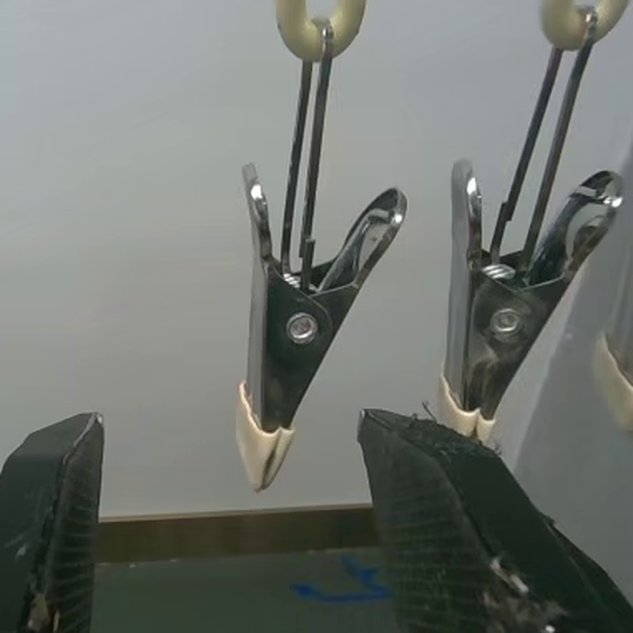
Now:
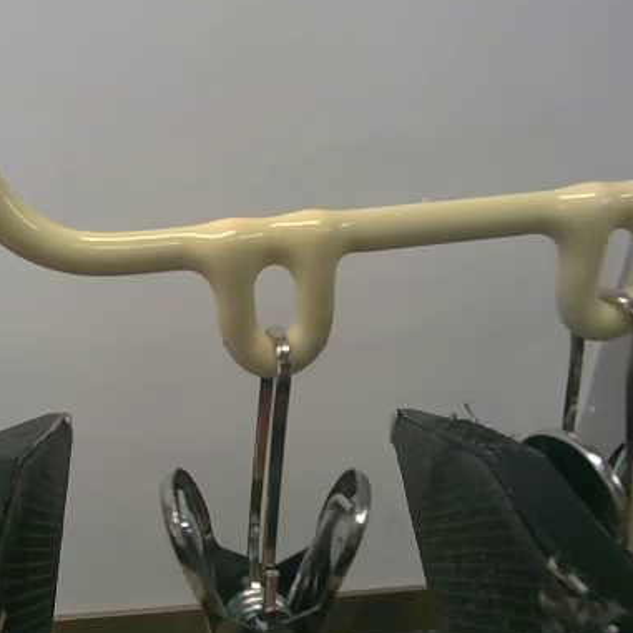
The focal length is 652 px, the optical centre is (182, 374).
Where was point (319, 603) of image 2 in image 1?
moved
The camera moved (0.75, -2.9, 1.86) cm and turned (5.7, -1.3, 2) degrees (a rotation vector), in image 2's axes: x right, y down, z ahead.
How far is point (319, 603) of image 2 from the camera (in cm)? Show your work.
Same point in image 1: it moved, so can't triangulate
Depth by eye ~ 11.1 cm
